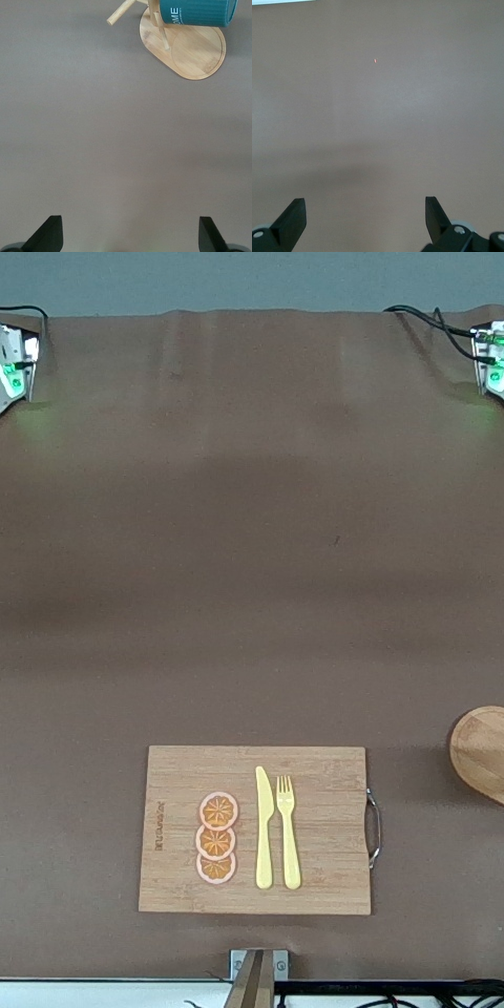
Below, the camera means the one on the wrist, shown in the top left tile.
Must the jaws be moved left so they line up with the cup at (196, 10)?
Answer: nope
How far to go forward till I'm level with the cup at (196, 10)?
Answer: 17.9 cm
